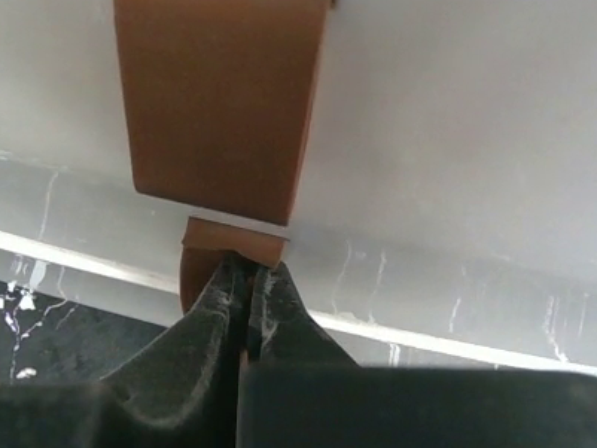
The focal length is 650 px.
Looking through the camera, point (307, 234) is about 0.132 metres away.
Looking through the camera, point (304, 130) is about 0.092 metres away.
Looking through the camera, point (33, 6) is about 0.085 metres away.
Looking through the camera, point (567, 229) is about 0.111 metres away.
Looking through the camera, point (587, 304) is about 0.140 metres away.
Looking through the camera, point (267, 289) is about 0.121 metres away.
